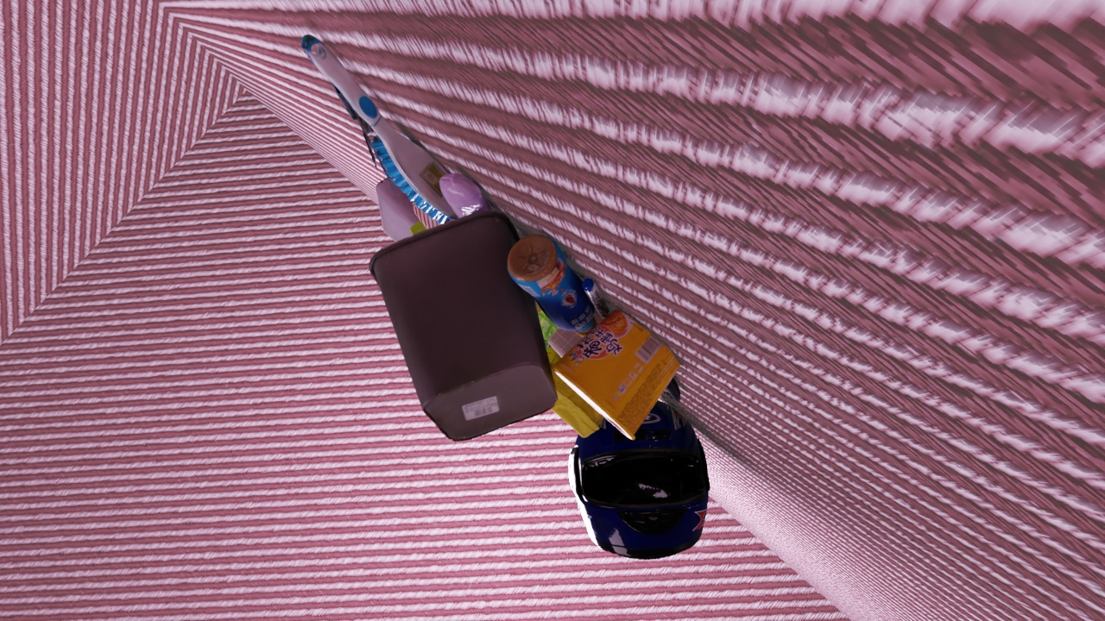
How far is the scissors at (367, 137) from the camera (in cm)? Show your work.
Edges: (339, 88), (386, 179)
True size across the line of sight ~ 14.5 cm
Apparent size = sqrt((386 - 339)**2 + (179 - 88)**2) = 102 px
Focal length ~ 790 px
Depth = focal length * true size / apparent size = 790 * 14.5 / 102 = 112.3 cm
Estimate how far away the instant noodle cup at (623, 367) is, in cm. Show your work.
Edges: (553, 364), (635, 437)
True size across the line of sight ~ 13.6 cm
Apparent size = sqrt((635 - 553)**2 + (437 - 364)**2) = 110 px
Depth = focal length * true size / apparent size = 790 * 13.6 / 110 = 97.7 cm
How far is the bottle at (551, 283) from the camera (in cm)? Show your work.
Edges: (517, 242), (593, 326)
True size across the line of sight ~ 14.2 cm
Apparent size = sqrt((593 - 517)**2 + (326 - 242)**2) = 113 px
Depth = focal length * true size / apparent size = 790 * 14.2 / 113 = 99.3 cm
